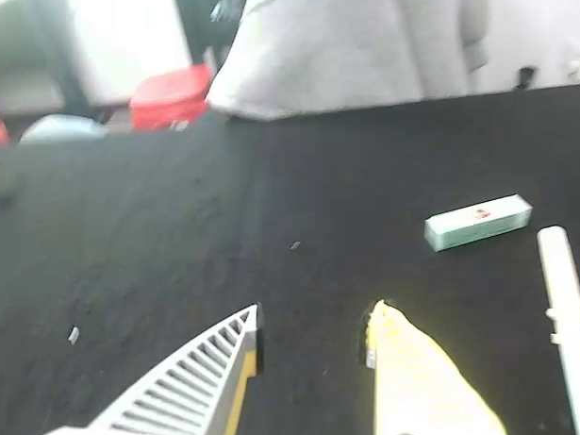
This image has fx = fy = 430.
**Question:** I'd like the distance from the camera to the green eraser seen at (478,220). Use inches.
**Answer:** 10.5 in.

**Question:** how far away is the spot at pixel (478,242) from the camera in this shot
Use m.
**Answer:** 0.270 m.

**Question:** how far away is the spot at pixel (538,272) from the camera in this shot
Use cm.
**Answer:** 24.9 cm.

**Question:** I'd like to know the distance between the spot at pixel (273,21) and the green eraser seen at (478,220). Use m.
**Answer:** 0.255 m.

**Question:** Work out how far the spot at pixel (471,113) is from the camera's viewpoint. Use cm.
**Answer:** 37.3 cm.

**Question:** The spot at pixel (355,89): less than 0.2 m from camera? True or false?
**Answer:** False.

